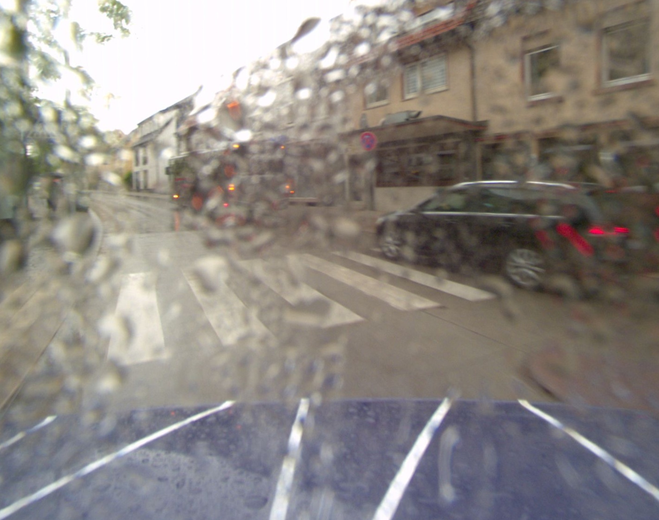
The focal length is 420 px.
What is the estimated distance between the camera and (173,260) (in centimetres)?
906

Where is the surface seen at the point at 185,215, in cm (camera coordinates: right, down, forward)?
(-672, -205, 1920)

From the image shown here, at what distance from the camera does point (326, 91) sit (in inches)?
771

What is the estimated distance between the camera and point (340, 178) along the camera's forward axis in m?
19.6

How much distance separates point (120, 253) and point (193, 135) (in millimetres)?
27096

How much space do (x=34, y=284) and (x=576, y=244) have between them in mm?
8141

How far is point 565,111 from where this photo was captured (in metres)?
11.3

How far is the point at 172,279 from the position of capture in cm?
737

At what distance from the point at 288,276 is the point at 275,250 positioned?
253 centimetres

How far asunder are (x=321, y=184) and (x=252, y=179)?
530 cm

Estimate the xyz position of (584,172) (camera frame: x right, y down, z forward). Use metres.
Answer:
(10.36, -3.66, 17.64)

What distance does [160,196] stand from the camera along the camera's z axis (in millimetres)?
37362

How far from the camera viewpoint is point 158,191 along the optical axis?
145ft

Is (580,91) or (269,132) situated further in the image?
(269,132)

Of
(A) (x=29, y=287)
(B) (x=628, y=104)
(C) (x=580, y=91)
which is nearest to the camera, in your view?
(A) (x=29, y=287)

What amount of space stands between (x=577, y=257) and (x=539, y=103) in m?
8.41

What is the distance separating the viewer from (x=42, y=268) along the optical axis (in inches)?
330

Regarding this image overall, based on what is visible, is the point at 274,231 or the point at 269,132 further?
the point at 269,132

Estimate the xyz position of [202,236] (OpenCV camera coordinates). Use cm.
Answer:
(-387, -71, 1261)

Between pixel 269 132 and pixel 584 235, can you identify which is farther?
pixel 269 132

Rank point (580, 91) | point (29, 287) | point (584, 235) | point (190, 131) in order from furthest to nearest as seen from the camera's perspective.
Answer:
point (190, 131)
point (580, 91)
point (29, 287)
point (584, 235)

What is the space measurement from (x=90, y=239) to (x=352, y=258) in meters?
8.24

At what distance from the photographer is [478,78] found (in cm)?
1318
